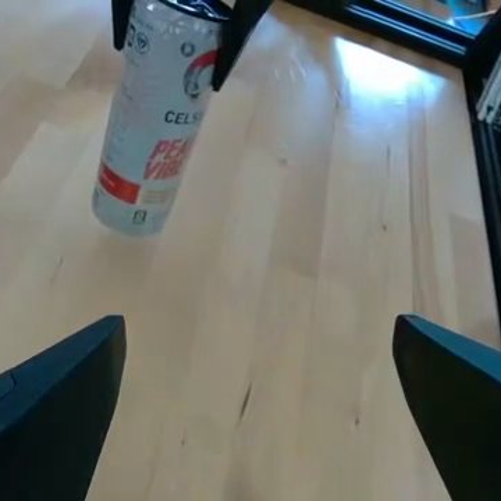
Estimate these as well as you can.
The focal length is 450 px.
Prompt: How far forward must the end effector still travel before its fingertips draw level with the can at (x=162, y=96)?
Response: Approximately 17.7 centimeters

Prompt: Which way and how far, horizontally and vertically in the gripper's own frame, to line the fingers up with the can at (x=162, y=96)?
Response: Left: 4.1 centimeters, up: 5.3 centimeters

